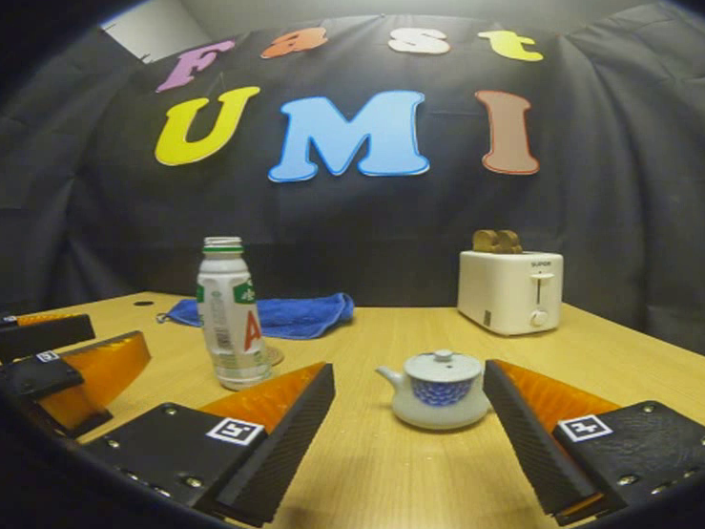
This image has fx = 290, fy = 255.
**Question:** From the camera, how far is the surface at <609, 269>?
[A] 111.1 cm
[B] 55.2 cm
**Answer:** [B] 55.2 cm

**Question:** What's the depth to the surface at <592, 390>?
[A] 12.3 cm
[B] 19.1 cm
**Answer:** [B] 19.1 cm

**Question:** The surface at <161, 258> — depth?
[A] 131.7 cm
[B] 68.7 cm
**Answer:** [B] 68.7 cm

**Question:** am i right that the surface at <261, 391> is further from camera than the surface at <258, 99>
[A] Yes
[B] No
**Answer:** [B] No

